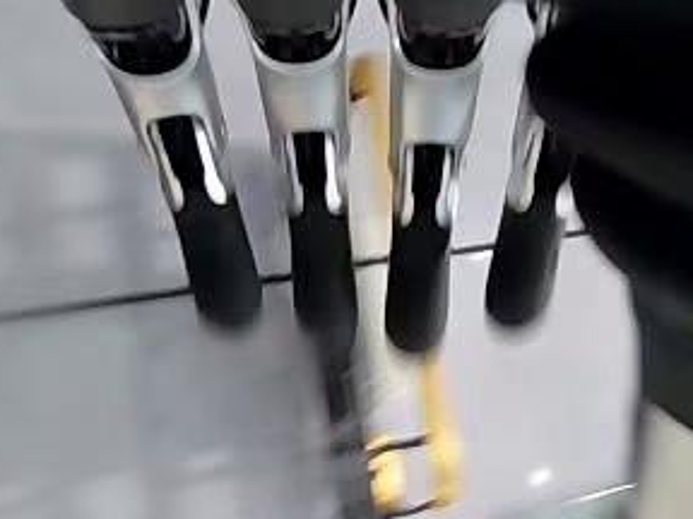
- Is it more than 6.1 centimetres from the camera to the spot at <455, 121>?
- yes
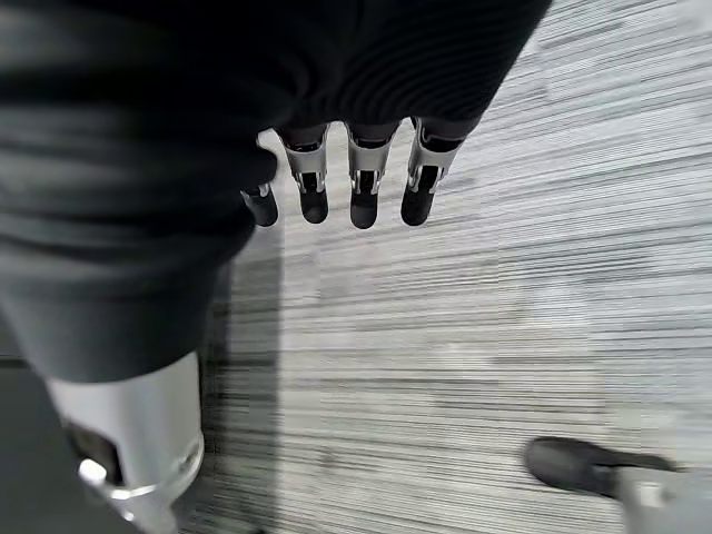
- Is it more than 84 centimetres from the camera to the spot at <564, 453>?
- no
